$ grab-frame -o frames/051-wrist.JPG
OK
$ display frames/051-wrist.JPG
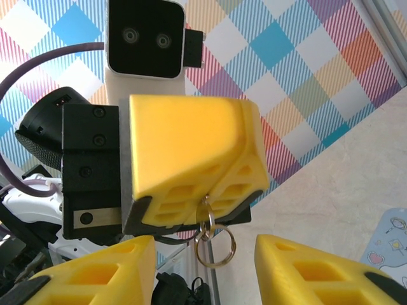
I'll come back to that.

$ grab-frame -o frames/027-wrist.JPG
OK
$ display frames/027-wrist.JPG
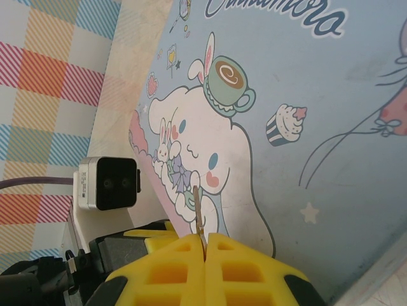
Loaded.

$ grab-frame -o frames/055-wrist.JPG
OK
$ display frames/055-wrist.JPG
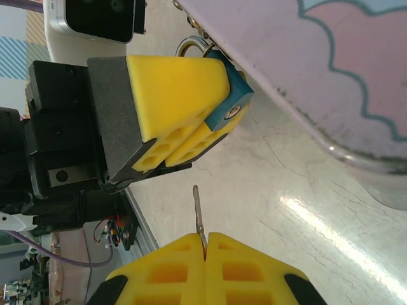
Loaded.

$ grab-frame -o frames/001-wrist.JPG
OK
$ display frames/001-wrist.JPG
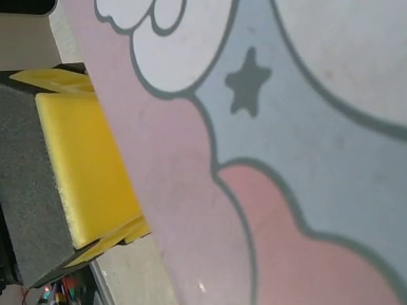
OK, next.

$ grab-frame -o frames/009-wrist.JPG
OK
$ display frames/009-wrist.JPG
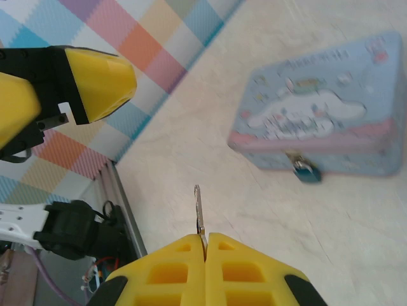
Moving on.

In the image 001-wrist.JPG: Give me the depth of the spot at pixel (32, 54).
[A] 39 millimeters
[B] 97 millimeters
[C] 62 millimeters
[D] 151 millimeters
D
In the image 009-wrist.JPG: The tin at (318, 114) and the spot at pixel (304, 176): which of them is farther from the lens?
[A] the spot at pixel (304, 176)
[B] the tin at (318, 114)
A
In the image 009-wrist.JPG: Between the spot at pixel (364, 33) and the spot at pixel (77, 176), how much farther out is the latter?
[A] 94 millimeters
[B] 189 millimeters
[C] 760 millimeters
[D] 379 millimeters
D
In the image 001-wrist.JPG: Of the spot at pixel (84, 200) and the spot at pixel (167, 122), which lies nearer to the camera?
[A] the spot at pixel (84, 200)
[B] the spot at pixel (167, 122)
B
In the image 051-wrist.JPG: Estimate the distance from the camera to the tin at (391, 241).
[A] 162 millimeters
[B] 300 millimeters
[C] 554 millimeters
B
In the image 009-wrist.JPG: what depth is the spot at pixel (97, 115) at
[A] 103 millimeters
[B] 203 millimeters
B
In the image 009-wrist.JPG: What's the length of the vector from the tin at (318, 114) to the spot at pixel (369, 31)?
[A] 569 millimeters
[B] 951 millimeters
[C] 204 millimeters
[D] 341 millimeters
C
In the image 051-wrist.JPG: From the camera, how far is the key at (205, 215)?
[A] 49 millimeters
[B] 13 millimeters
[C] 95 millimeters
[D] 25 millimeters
C
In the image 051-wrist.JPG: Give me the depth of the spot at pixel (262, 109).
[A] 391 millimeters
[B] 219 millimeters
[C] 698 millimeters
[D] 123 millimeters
C
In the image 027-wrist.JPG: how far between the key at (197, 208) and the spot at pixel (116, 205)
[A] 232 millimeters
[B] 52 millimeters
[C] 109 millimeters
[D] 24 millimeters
C
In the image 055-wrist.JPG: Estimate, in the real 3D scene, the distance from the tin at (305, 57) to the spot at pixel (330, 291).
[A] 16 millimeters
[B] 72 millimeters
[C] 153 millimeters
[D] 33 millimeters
C
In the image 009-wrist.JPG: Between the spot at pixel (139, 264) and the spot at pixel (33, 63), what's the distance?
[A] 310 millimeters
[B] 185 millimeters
B
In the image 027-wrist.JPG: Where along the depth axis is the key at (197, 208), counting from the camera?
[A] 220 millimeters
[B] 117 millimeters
B
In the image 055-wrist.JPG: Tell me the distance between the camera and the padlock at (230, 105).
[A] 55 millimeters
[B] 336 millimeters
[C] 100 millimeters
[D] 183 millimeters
C
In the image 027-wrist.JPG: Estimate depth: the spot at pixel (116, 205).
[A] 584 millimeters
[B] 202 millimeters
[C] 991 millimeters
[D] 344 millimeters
B
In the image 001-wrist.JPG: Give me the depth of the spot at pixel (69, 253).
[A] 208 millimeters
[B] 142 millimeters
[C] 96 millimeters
C
